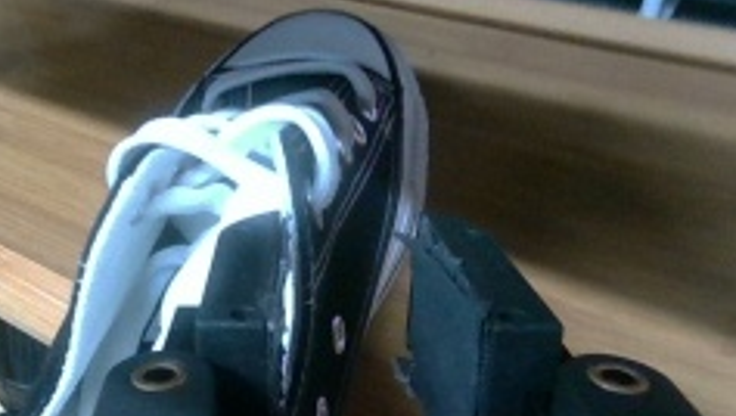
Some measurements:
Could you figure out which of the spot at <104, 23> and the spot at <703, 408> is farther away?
spot at <104, 23>
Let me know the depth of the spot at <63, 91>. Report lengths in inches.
11.4
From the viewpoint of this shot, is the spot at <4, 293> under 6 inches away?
No
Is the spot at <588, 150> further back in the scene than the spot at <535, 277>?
Yes
